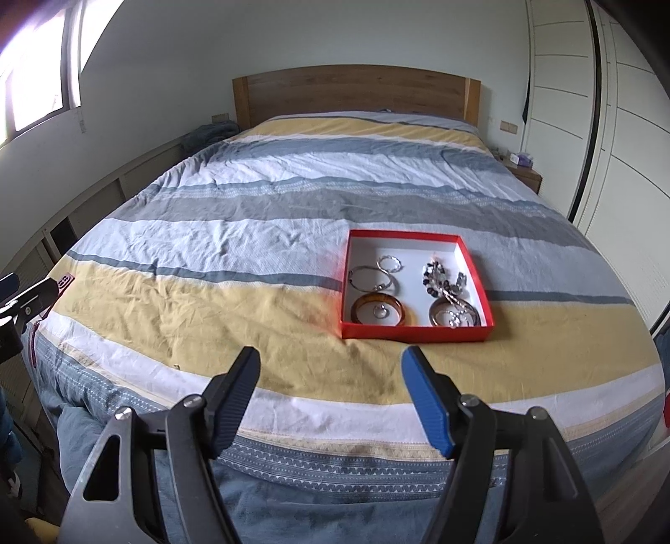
Operator: So how far away from us is the spot at pixel (486, 411) in this picture?
Robot: approx. 6.4 cm
Operator: So how far away from us is the spot at pixel (429, 115) in this picture?
Robot: approx. 141.0 cm
Operator: So how far away from us is the spot at pixel (221, 436) in this picture?
Robot: approx. 6.4 cm
